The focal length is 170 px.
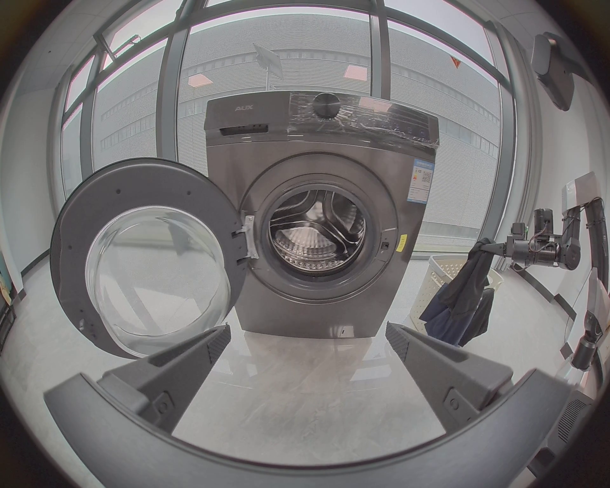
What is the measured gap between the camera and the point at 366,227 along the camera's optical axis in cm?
43.1

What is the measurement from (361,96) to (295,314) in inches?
26.55

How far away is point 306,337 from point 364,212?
55.5cm

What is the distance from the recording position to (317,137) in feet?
1.071

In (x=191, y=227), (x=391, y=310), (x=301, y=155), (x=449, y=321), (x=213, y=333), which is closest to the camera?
(x=213, y=333)

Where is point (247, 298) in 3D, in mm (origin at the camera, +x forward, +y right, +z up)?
(554, -202, -194)

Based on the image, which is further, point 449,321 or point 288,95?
point 449,321

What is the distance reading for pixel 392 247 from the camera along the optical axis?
446mm

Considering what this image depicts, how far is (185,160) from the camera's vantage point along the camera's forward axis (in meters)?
1.024

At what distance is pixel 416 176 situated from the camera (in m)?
0.350

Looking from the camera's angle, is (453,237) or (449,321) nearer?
(449,321)

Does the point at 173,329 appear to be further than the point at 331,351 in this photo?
No

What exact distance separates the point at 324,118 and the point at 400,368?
87.7 cm

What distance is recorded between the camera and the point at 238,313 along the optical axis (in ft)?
1.955

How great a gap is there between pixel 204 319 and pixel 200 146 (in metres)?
1.241

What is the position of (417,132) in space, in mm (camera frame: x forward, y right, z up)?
(296, 268, 265)

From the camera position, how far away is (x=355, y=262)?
19.50 inches

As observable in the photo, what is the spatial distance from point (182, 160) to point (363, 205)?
1379 millimetres

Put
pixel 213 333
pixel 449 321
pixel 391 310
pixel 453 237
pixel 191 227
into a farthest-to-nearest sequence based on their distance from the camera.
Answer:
pixel 453 237, pixel 391 310, pixel 449 321, pixel 191 227, pixel 213 333

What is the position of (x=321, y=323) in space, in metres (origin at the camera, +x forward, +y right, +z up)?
(0.594, 0.067, -0.305)

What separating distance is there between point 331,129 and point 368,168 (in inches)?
4.88

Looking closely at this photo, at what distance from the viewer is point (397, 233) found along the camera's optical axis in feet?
1.395

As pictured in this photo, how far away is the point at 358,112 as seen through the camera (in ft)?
0.963
